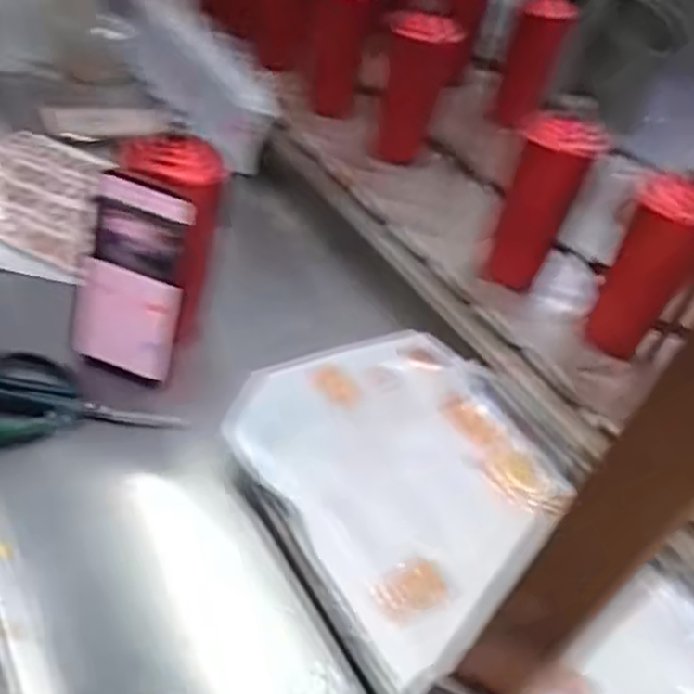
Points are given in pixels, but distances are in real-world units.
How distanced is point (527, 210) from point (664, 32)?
58.5cm

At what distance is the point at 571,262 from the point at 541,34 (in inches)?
19.92

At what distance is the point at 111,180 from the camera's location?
1.739 ft

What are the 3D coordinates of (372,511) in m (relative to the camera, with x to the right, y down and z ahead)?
(0.020, 0.128, 0.554)

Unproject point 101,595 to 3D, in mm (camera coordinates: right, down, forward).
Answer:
(-170, 172, 493)

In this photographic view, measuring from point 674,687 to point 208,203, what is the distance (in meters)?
0.456

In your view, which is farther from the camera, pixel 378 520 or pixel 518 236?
pixel 518 236

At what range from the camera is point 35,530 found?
0.500m

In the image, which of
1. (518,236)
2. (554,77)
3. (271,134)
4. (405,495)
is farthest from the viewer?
(554,77)

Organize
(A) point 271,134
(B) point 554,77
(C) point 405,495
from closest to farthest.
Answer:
(C) point 405,495
(A) point 271,134
(B) point 554,77

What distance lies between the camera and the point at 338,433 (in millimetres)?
564

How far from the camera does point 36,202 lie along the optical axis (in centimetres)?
76.2

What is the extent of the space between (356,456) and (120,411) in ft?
0.623

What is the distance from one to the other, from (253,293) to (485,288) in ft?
0.844

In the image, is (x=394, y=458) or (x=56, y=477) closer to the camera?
(x=56, y=477)

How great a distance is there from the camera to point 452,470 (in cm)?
59.6

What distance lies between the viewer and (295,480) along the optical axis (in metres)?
0.529

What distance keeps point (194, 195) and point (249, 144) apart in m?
0.423

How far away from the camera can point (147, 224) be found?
530 millimetres

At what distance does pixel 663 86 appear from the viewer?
119.2cm

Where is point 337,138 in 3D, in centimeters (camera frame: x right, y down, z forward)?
(-1.3, -28.7, 98.8)

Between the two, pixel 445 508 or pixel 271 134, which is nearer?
pixel 445 508

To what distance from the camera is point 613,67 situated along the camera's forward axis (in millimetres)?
1165
